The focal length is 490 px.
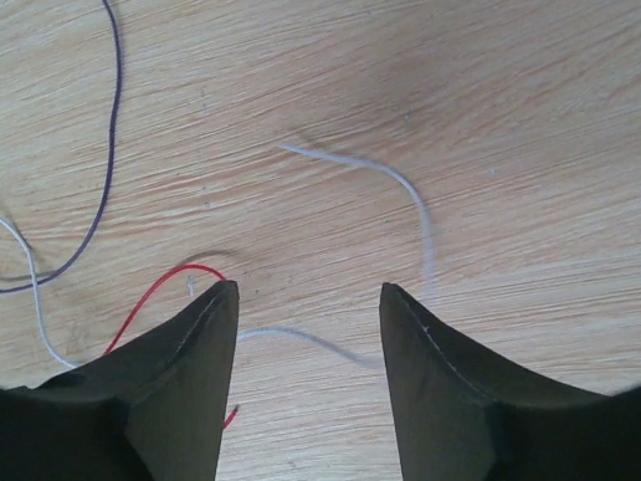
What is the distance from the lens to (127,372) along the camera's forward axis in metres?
0.08

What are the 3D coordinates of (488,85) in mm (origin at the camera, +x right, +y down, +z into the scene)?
(66, -61, 189)

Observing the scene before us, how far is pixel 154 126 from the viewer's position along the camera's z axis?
0.22 m

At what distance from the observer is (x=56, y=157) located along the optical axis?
232 millimetres

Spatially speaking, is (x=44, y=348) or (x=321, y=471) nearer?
(x=321, y=471)

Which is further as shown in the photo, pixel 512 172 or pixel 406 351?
pixel 512 172

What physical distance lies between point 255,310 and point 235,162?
0.220 feet

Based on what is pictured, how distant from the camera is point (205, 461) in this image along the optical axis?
4.22 inches

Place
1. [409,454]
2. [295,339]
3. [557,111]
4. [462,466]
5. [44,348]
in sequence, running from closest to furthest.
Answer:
[462,466] < [409,454] < [557,111] < [295,339] < [44,348]

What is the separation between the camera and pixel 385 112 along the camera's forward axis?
0.20 m

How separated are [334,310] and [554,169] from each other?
10.7 cm

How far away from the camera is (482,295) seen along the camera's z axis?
20.2 centimetres

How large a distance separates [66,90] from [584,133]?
0.23 m

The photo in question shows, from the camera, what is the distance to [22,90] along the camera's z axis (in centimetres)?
23.0

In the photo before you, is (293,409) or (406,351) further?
(293,409)

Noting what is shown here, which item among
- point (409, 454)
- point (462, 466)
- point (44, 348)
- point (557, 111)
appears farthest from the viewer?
point (44, 348)

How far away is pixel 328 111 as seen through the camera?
0.20 metres

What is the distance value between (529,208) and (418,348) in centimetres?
12.3

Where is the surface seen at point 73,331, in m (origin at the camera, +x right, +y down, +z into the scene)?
(-0.124, 0.046, 0.245)

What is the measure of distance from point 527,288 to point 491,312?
1.7cm

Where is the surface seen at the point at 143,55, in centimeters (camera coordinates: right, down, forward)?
(-7.9, -8.3, 21.6)

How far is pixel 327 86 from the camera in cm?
20.2
